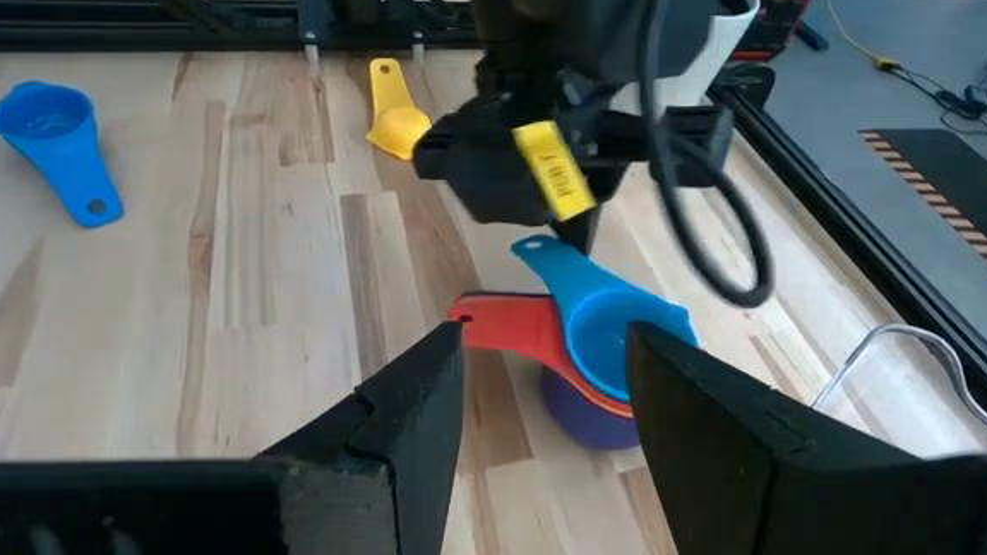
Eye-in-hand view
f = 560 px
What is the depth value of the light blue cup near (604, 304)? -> 12.5 inches
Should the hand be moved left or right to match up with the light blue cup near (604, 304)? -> Right
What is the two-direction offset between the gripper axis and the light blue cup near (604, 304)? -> 1.9 inches to the right and 3.4 inches down
